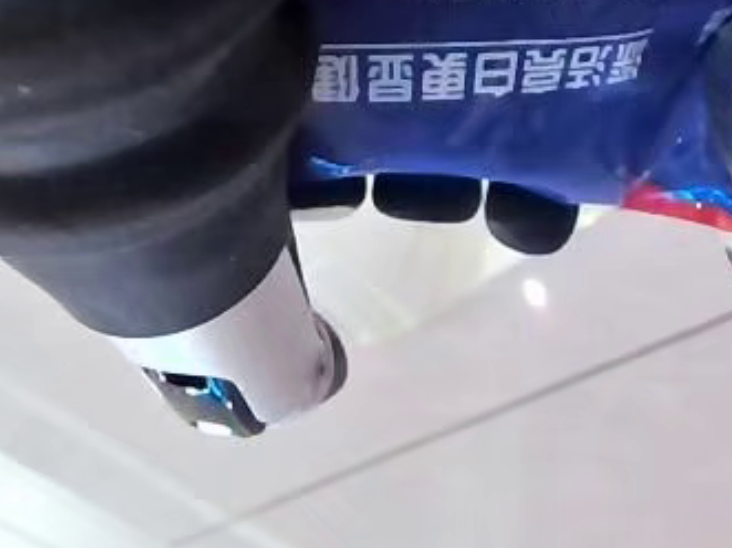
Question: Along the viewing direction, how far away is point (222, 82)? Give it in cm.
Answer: Approx. 6.9cm

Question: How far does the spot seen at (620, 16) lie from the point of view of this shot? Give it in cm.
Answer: Approx. 8.9cm

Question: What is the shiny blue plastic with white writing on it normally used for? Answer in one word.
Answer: Packaging

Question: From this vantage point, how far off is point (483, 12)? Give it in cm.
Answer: Approx. 8.9cm

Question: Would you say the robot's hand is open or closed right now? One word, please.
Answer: Closed

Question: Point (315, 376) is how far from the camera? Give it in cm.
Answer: Approx. 11.7cm

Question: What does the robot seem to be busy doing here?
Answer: Holding a packaged product

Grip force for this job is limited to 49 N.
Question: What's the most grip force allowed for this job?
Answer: The grip force is limited to 49 N.

